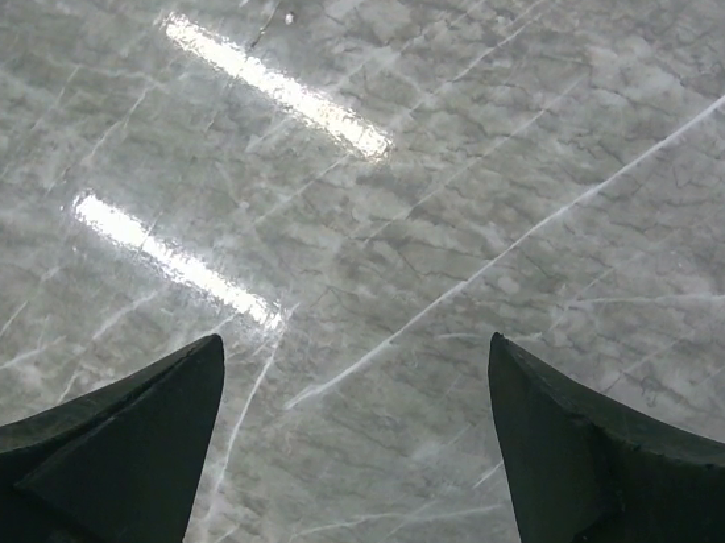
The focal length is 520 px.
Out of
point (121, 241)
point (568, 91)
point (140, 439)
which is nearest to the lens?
point (140, 439)

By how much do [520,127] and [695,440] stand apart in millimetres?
173

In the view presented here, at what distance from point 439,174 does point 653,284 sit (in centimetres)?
10.4

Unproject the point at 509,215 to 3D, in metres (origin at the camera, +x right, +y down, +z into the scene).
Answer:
(0.064, -0.024, 0.226)

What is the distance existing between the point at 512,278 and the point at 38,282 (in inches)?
8.70

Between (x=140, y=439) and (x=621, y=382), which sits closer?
(x=140, y=439)

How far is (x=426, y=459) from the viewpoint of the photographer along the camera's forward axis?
0.23m

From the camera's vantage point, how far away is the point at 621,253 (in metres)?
0.22

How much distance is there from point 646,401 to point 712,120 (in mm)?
123

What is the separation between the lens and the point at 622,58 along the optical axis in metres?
0.22

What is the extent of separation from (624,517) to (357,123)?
0.19m

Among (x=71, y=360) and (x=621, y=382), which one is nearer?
(x=621, y=382)

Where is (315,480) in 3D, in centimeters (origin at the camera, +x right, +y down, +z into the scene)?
(-2.2, 9.8, 24.0)

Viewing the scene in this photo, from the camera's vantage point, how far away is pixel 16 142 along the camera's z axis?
24.5cm

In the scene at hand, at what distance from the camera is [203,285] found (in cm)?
24.0

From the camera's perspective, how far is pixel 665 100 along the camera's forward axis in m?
0.22

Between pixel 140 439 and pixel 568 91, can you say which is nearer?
pixel 140 439

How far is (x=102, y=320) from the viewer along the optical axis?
24.6 centimetres

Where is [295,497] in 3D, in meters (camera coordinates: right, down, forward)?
(-0.031, 0.106, 0.241)

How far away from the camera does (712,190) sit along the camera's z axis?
0.22m

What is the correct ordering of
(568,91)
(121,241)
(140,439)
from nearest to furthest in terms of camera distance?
(140,439), (568,91), (121,241)

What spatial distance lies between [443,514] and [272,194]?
0.545 feet

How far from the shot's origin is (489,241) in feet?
0.74
